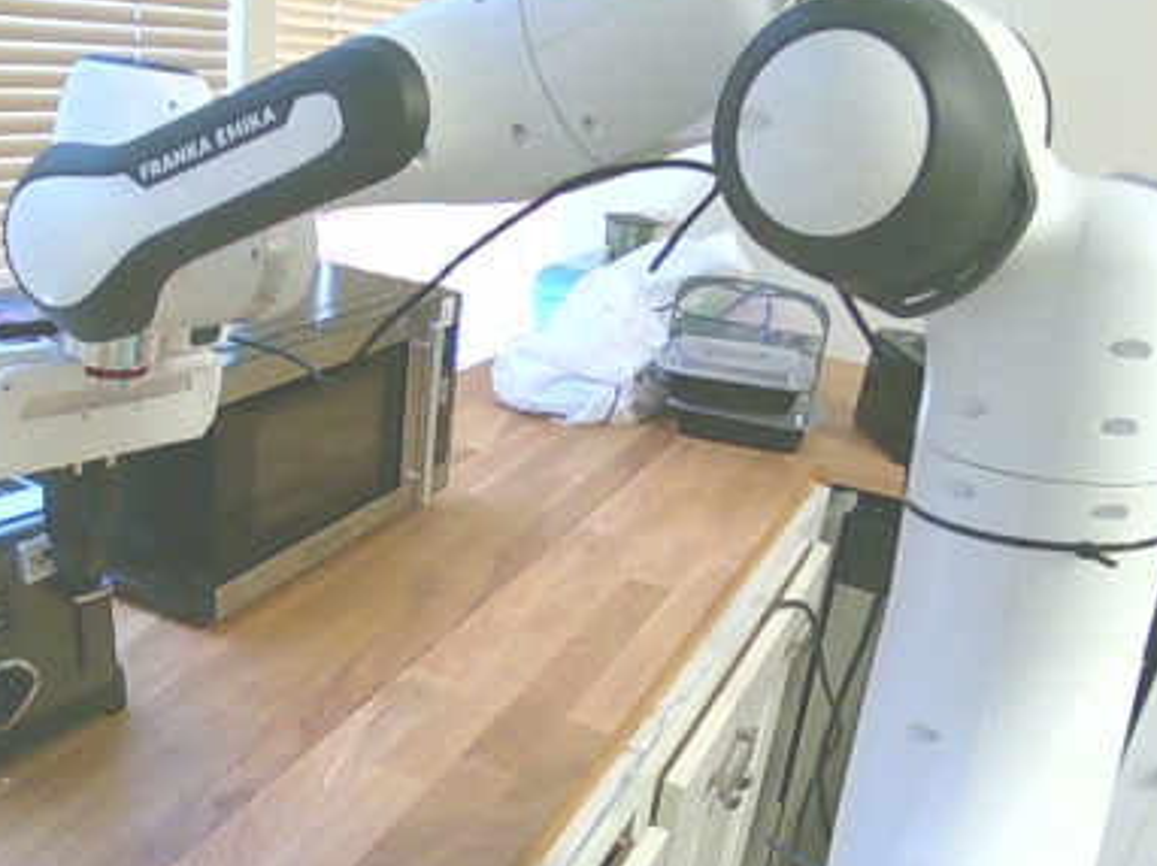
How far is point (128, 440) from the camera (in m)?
0.822
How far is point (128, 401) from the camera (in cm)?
80.6
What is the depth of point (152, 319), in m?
0.636
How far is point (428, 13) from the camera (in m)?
0.534
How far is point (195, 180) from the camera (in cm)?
56.6
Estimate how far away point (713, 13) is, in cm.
48.3
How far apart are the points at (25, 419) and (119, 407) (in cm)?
7.3
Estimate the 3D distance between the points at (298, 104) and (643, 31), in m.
0.157
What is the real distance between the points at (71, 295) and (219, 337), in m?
0.222
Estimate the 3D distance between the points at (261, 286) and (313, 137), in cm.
15.7
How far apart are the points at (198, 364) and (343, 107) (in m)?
0.347
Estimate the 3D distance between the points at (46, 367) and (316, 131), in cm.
28.9
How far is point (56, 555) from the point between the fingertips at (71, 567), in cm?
1.5
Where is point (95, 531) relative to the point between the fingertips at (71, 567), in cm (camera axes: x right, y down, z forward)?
2.2, -2.5, -1.4
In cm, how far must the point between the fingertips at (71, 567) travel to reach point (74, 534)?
3.9
